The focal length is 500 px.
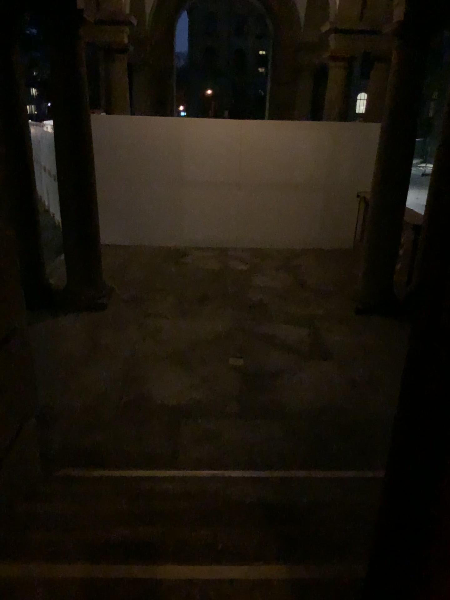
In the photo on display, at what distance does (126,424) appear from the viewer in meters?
3.81

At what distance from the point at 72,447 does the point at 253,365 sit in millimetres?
1885

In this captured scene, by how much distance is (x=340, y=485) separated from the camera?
2939 millimetres

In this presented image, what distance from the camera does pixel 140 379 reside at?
444cm

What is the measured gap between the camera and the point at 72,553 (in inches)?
75.0

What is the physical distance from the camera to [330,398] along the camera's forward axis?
4230mm

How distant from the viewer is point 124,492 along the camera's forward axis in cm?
270

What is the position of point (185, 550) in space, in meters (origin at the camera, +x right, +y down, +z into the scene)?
(-0.15, 1.00, 1.92)

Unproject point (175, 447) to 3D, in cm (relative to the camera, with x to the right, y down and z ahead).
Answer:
(-34, 110, 354)

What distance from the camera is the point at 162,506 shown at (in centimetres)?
247

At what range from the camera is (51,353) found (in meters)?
4.84

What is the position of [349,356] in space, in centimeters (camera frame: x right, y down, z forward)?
(125, 63, 495)

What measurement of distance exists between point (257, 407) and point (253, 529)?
193 cm

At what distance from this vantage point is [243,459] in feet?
11.2
